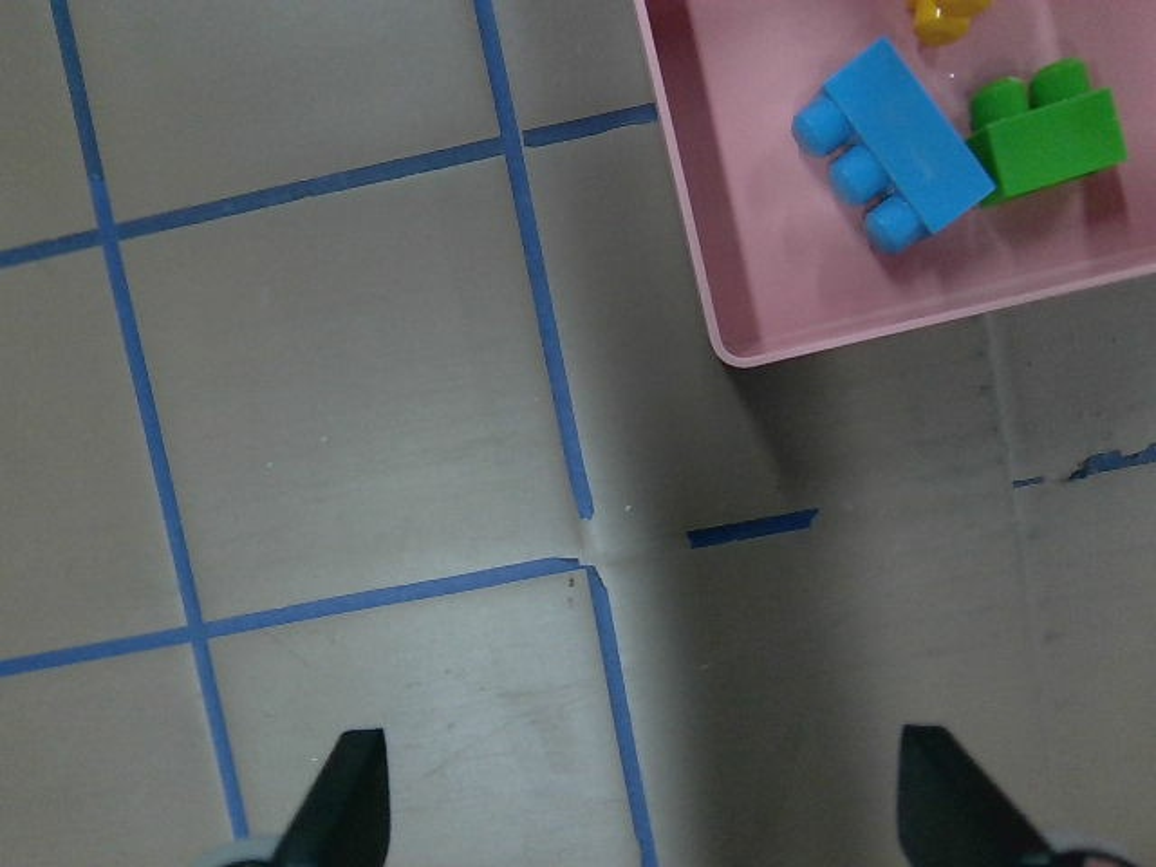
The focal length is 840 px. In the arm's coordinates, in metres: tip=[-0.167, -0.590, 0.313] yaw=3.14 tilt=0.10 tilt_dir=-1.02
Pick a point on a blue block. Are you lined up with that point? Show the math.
Blue block: pixel (873, 107)
Spot straight below the gripper: (637, 518)
Offset right in the picture ~ 0.123 m
Offset up in the picture ~ 0.212 m
Picture right, in the arm's axes = (cos(yaw), sin(yaw)) = (cos(3.14), sin(3.14)) = (-1.000, 0.002)
Picture up, in the arm's axes = (-sin(yaw), cos(yaw)) = (-0.002, -1.000)
Move = offset right * picture right + offset up * picture up = 0.123 * (-1.000, 0.002) + 0.212 * (-0.002, -1.000) = (-0.123, -0.212) m
New position = tip + move = (-0.167, -0.590) + (-0.123, -0.212) = (-0.290, -0.802) m
Distance to move = sqrt((-0.123)**2 + (-0.212)**2) = 0.245 m
Lined up (within 0.02 m)? 0.245 >= 0.02, so no
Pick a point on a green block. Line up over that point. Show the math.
Green block: pixel (1057, 134)
Spot straight below the gripper: (637, 518)
Offset right in the picture ~ 0.214 m
Offset up in the picture ~ 0.196 m
Picture right, in the arm's axes = (cos(yaw), sin(yaw)) = (cos(3.14), sin(3.14)) = (-1.000, 0.002)
Picture up, in the arm's axes = (-sin(yaw), cos(yaw)) = (-0.002, -1.000)
Move = offset right * picture right + offset up * picture up = 0.214 * (-1.000, 0.002) + 0.196 * (-0.002, -1.000) = (-0.214, -0.196) m
New position = tip + move = (-0.167, -0.590) + (-0.214, -0.196) = (-0.381, -0.786) m
Distance to move = sqrt((-0.214)**2 + (-0.196)**2) = 0.290 m
Lined up before moving (within 0.02 m)? 0.290 >= 0.02, so no
